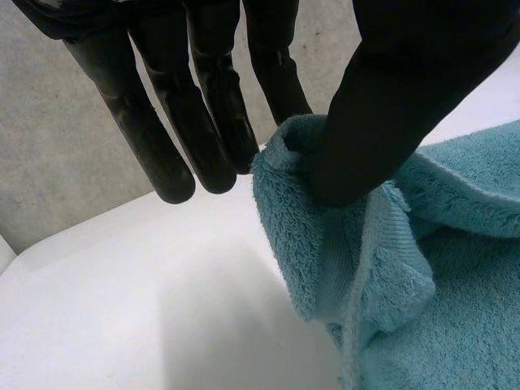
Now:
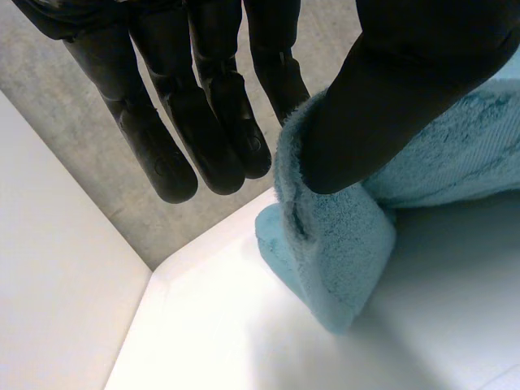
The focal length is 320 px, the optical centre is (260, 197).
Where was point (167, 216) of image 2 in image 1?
[46, 196]
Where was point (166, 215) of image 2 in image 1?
[45, 195]
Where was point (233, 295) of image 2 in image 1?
[88, 302]
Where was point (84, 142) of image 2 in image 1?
out of view
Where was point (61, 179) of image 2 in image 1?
out of view
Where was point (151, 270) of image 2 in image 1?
[15, 253]
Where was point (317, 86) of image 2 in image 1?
hidden
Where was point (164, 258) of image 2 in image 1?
[36, 241]
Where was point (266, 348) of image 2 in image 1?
[96, 372]
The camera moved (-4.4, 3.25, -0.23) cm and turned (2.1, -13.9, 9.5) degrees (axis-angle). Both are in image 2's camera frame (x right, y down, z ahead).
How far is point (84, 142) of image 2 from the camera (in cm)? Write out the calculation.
In image 1: out of view, so can't triangulate
Depth ≈ 60.4 cm
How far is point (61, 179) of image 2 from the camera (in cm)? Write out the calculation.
In image 1: out of view, so can't triangulate
Depth ≈ 56.0 cm
